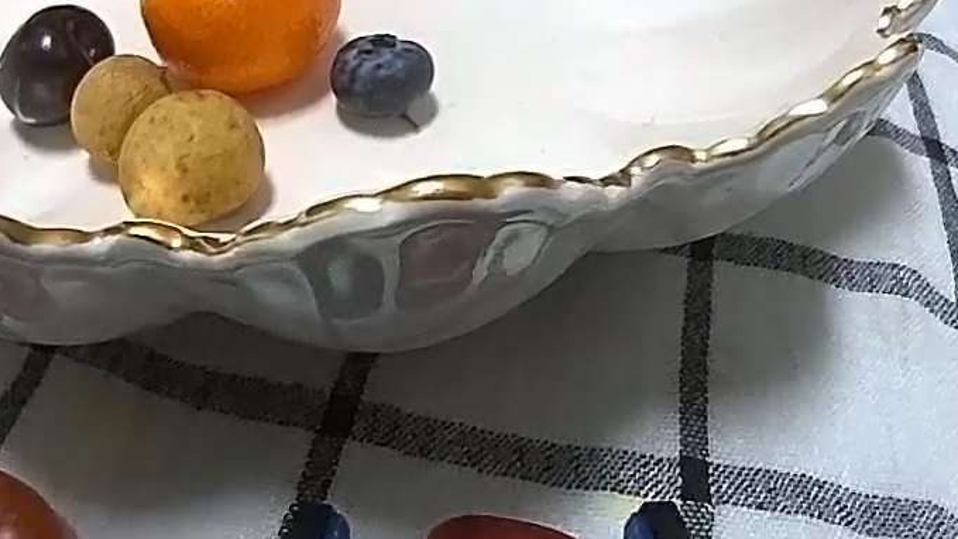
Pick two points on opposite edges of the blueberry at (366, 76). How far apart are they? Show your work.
Actual size ≈ 2.1 cm
Edge pixels: (330, 76), (433, 76)
Apparent size = 433 - 330 = 103 px
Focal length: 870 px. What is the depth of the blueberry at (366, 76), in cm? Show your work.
Depth = focal length * actual size / apparent size = 870 * 2.1 / 103 = 17.7 cm
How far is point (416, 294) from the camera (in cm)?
9.5
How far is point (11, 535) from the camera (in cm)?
10.9
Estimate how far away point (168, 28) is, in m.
0.17
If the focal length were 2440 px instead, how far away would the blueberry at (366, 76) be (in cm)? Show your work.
Depth = focal length * actual size / apparent size = 2440 * 2.1 / 103 = 49.7 cm
